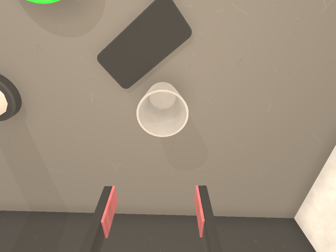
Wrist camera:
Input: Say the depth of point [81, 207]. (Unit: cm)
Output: 50.1 cm.
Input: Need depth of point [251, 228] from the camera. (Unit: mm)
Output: 504 mm.
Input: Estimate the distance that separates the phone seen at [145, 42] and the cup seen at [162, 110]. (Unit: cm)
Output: 12.1 cm.
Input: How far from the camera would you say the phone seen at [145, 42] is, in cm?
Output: 31.2 cm.
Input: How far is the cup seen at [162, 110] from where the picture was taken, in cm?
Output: 36.7 cm.
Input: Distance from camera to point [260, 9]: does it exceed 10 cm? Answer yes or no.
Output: Yes.
